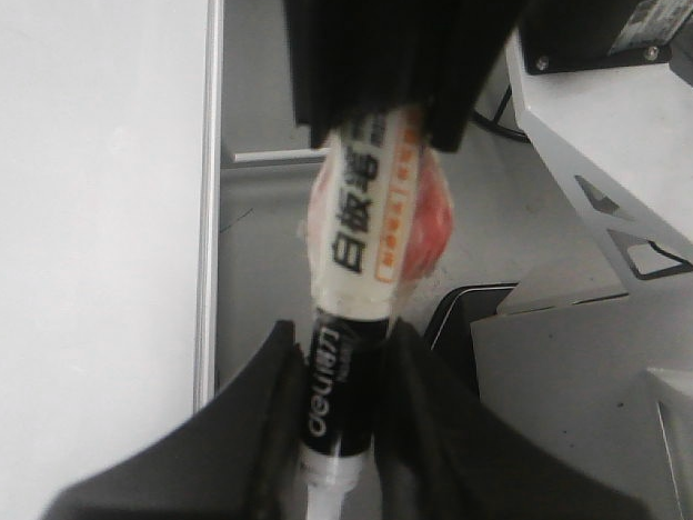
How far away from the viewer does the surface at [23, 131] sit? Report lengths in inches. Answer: Approximately 12.6 inches.
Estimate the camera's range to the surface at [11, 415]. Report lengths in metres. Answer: It's roughly 0.288 metres from the lens.
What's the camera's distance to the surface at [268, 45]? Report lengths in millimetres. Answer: It's roughly 1298 millimetres from the lens.
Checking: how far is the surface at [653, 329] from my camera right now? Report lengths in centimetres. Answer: I'd say 49.7 centimetres.
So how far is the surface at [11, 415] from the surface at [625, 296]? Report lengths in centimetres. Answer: I'd say 52.7 centimetres.
